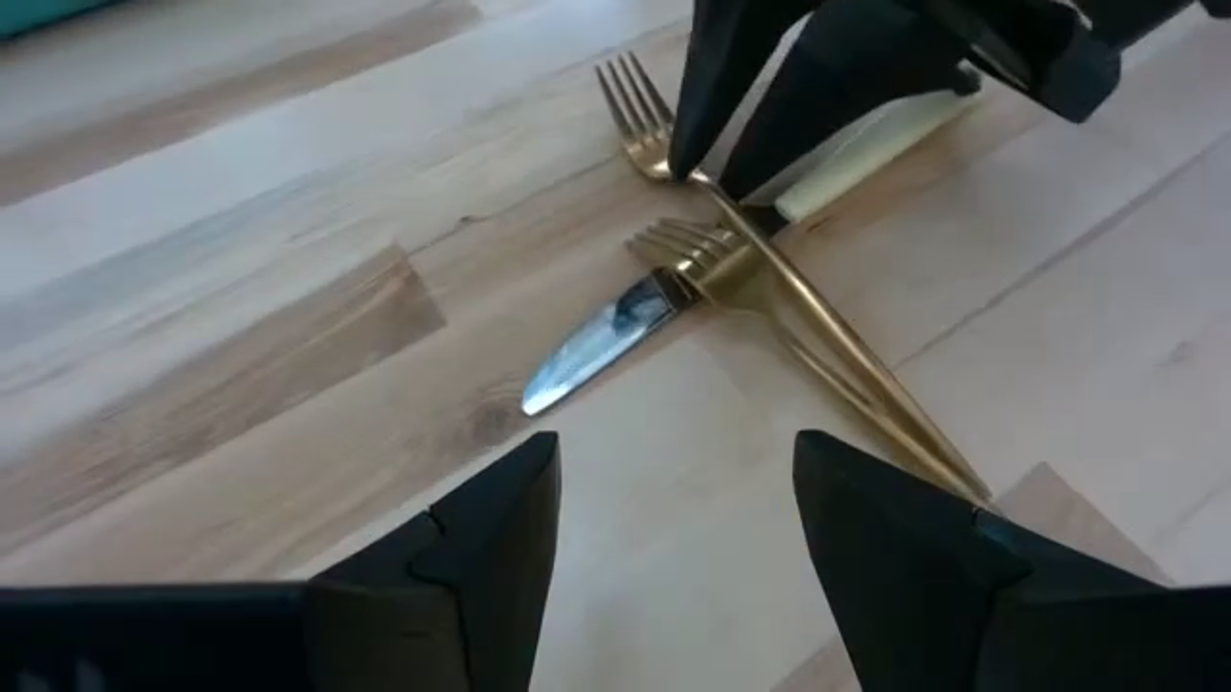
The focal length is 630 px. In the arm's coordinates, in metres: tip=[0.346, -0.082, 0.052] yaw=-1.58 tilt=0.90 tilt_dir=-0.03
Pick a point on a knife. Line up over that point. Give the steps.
Knife: pixel (601, 346)
Where the gripper would land: (655, 547)
Gap right in the picture ≈ -0.016 m
Gap up in the picture ≈ 0.060 m
Picture right, in the arm's axes = (cos(yaw), sin(yaw)) = (cos(-1.58), sin(-1.58)) = (-0.009, -1.000)
Picture up, in the arm's axes = (-sin(yaw), cos(yaw)) = (1.000, -0.009)
Move = gap right × picture right + gap up × picture up = -0.016 × (-0.009, -1.000) + 0.060 × (1.000, -0.009) = (0.060, 0.015) m
Goal = tip + move = (0.346, -0.082) + (0.060, 0.015) = (0.406, -0.067) m
Distance to move = √(0.060² + 0.015²) = 0.062 m
Lined up before the move (within 0.02 m)? 0.062 ≥ 0.02, so no
